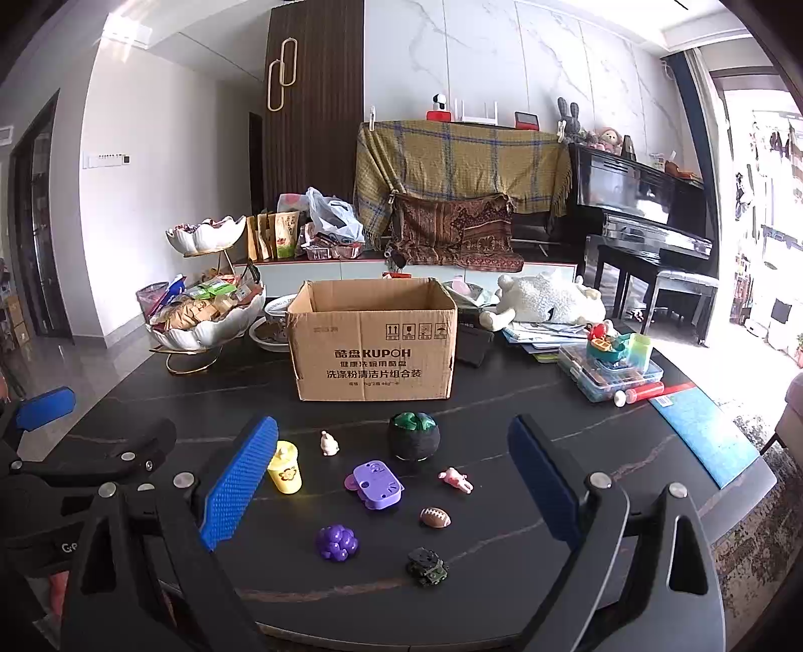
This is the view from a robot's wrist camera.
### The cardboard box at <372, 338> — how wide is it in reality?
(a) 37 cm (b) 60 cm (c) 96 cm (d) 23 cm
d

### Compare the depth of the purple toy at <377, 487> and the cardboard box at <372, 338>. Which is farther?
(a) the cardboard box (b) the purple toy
a

